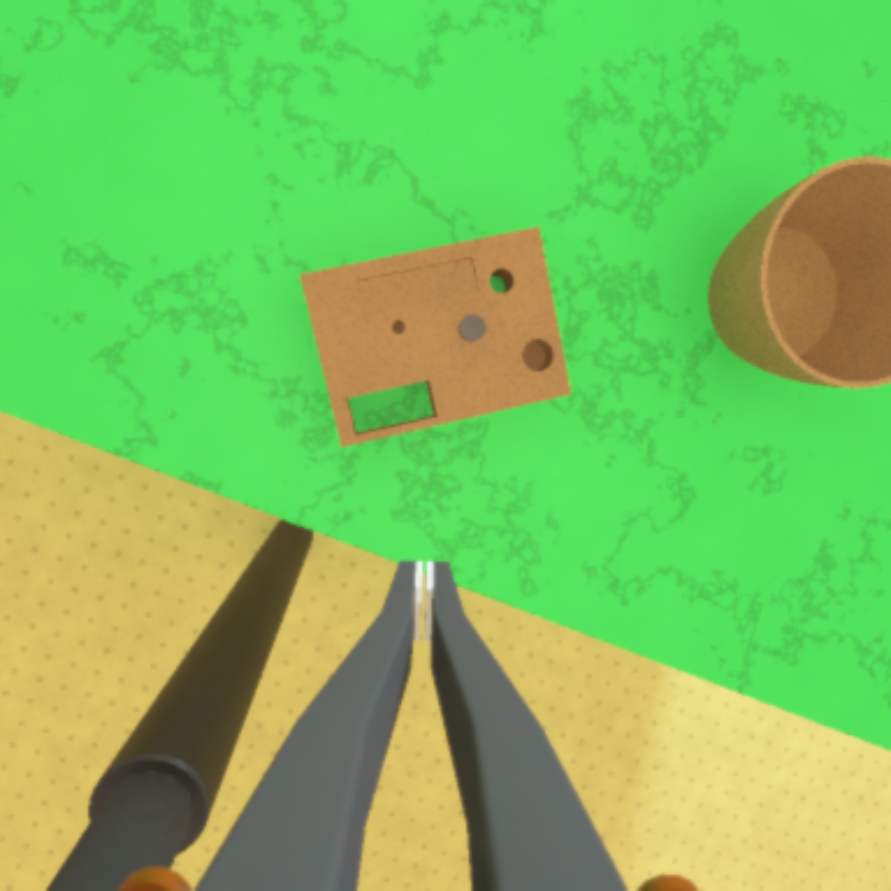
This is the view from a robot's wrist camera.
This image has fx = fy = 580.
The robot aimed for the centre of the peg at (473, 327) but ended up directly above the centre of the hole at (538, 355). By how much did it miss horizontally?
0.055 m
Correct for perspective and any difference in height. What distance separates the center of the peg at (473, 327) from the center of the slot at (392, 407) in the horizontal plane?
0.083 m
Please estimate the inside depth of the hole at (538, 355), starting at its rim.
0.022 m
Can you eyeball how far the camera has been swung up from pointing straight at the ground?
9 degrees
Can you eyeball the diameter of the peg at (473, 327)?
0.019 m
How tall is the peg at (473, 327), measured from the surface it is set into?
0.009 m
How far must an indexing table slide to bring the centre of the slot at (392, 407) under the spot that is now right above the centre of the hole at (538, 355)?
0.118 m
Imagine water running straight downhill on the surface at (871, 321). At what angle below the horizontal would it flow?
76 degrees
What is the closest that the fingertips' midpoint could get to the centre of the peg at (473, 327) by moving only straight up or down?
0.112 m
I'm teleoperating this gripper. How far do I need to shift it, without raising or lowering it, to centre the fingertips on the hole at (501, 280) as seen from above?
0.154 m
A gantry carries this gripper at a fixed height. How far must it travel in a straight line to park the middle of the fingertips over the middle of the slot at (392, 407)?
0.033 m
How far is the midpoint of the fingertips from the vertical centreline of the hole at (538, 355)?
0.137 m
